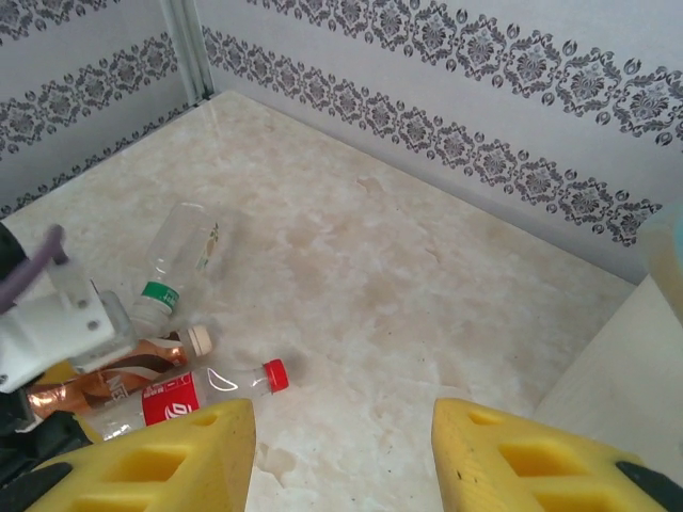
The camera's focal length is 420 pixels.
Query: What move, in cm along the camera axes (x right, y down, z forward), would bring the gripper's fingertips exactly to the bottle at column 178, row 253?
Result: (-18.9, -4.4, 39.1)
